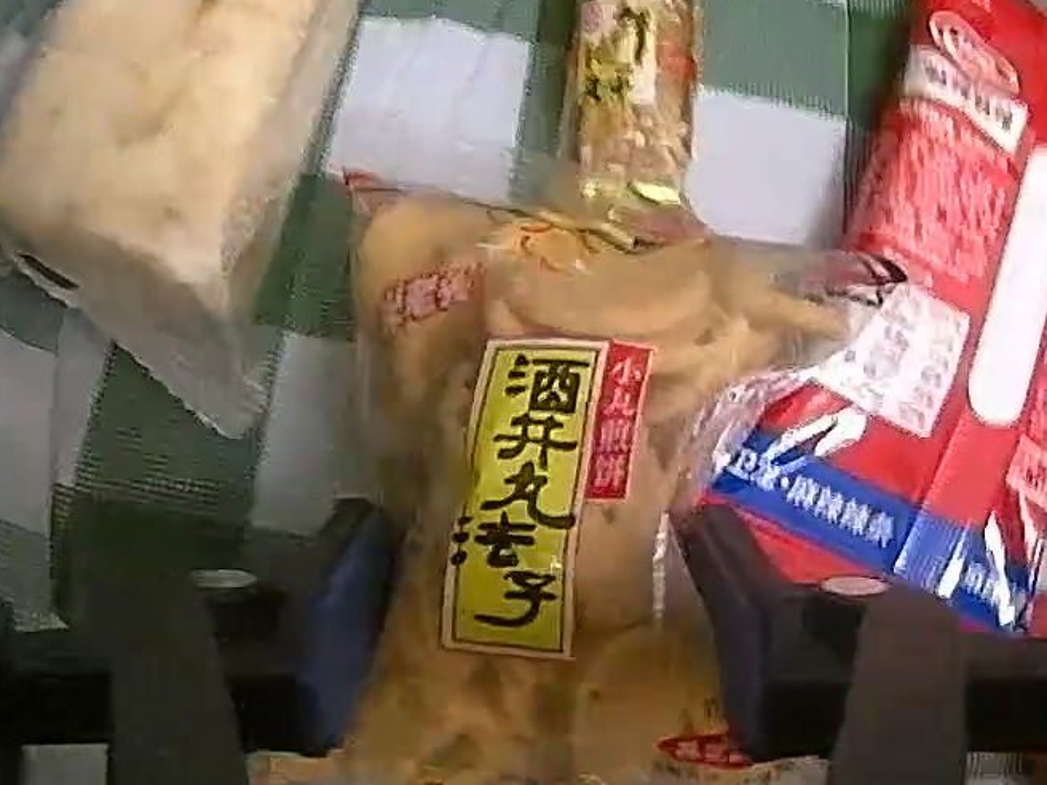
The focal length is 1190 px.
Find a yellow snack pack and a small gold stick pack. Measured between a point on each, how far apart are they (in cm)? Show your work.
Yellow snack pack: at (522, 503), depth ≈ 12.6 cm
Small gold stick pack: at (634, 56), depth ≈ 19.6 cm
Gap in the image plane ≈ 6.2 cm
Depth gap = 19.6 - 12.6 = 7.0 cm
Distance = √(gap in the image plane² + depth gap²) = √(6.2² + 7.0²) = 9.4 cm
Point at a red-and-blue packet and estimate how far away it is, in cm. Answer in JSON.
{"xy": [977, 264], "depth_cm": 19.8}
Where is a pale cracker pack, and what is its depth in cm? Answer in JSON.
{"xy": [195, 40], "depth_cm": 16.9}
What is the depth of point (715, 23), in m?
0.221
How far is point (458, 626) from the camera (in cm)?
12.4
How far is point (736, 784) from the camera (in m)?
0.122
